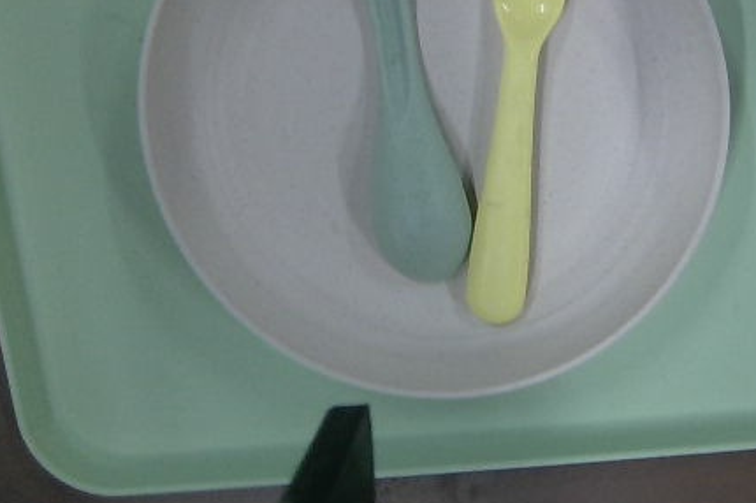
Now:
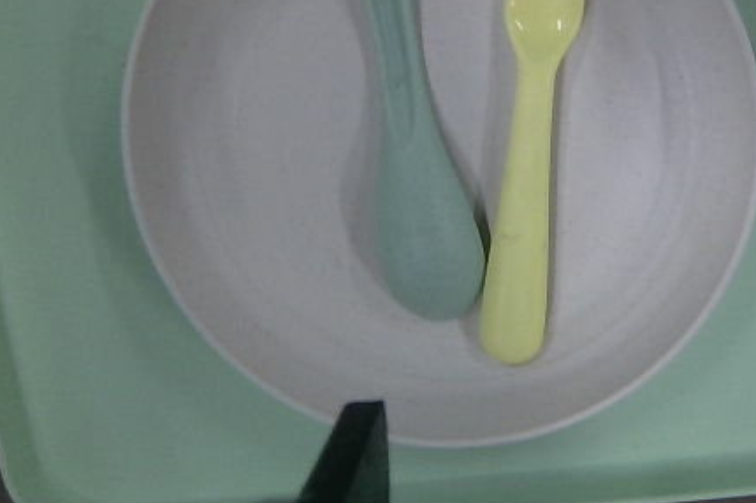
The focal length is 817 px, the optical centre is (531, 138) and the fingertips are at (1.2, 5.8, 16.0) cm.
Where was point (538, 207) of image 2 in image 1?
[521, 177]
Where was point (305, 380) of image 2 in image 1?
[303, 335]
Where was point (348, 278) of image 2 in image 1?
[345, 241]
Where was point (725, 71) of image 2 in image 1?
[695, 53]
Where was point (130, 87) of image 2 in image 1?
[147, 60]
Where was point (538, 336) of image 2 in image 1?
[520, 298]
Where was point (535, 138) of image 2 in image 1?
[519, 112]
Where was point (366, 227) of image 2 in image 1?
[362, 193]
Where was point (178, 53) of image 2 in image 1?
[192, 29]
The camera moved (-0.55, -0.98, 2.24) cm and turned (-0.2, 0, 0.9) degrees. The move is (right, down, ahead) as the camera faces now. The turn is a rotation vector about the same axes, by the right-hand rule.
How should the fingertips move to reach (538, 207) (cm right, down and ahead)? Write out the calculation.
Match in image 1: (521, 177)
Lens distortion: small
Corrected for the turn = (521, 177) rotated by (0.2, 0, -0.9) degrees = (522, 174)
Disparity in y = 174 - 207 = -33 px
Pixels from centre = 174 - 138 = 36 px
Depth = (focal length * move down - pixels from centre * move ahead) / disparity = (817 * (-0.98) - 36 * 2.24) / (-33) = (-800.66 - 80.64) / (-33) = -881.3 / (-33) = 26.7 cm
Right of the camera = (x - centre x) * depth / focal length = (538 - 531) * 26.7 / 817 = 0.2 cm
Down from the camera = (y - centre y) * depth / focal length = (207 - 138) * 26.7 / 817 = 2.3 cm
Offset = (right, down, depth) - fingertips = (0.2, 2.3, 26.7) - (1.2, 5.8, 16.0) = (-1.0, -3.5, 10.7) cm
If I closed now, would that point be between the fingertips? no
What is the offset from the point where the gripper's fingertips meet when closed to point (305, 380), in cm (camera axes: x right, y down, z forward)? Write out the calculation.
Match in image 1: (303, 335)
Lens distortion: small
Corrected for the turn = (303, 335) rotated by (0.2, 0, -0.9) degrees = (306, 336)
Disparity in y = 336 - 380 = -44 px
Pixels from centre = 336 - 138 = 198 px
Depth = (focal length * move down - pixels from centre * move ahead) / disparity = (817 * (-0.98) - 198 * 2.24) / (-44) = (-800.66 - 443.52) / (-44) = -1244.18 / (-44) = 28.3 cm
Right of the camera = (x - centre x) * depth / focal length = (305 - 531) * 28.3 / 817 = -7.8 cm
Down from the camera = (y - centre y) * depth / focal length = (380 - 138) * 28.3 / 817 = 8.4 cm
Offset = (right, down, depth) - fingertips = (-7.8, 8.4, 28.3) - (1.2, 5.8, 16.0) = (-9.0, 2.6, 12.3) cm
If I closed now, would that point be between the fingertips? no
